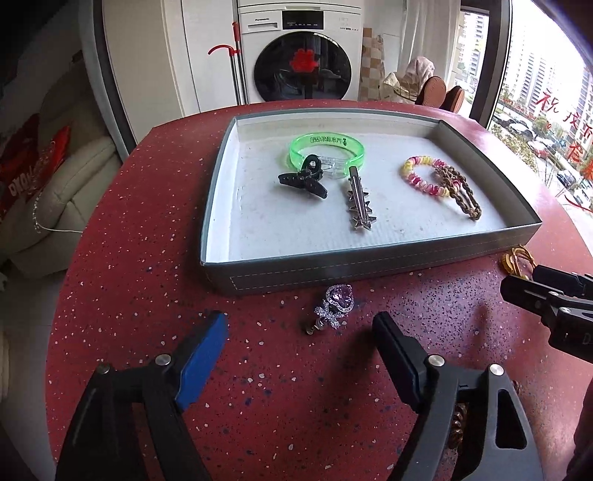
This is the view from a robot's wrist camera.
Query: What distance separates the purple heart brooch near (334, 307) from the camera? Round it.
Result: about 0.13 m
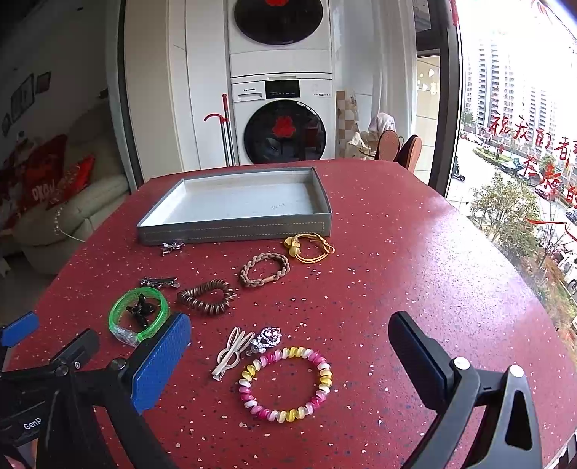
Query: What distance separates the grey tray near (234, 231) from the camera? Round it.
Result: about 0.31 m
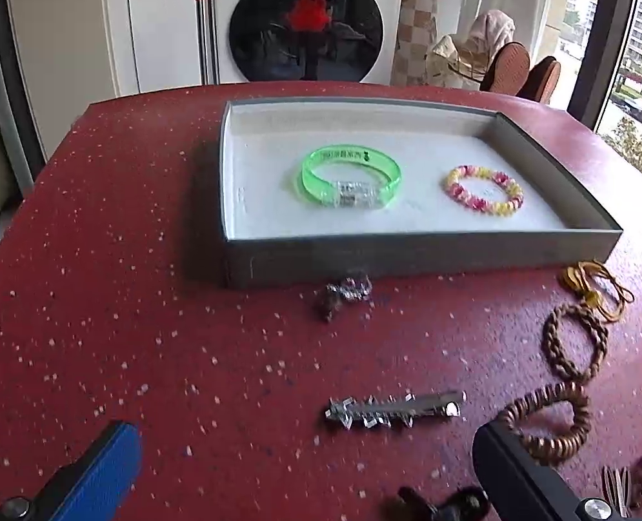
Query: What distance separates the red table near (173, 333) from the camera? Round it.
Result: about 0.20 m
